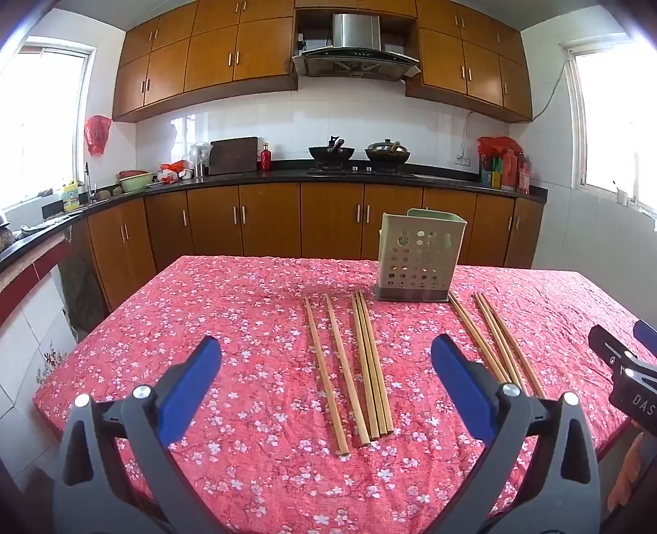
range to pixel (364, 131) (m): 1.77
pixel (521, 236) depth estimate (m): 1.53
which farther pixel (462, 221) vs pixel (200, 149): pixel (200, 149)
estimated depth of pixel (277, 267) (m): 0.51
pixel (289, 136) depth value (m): 1.78
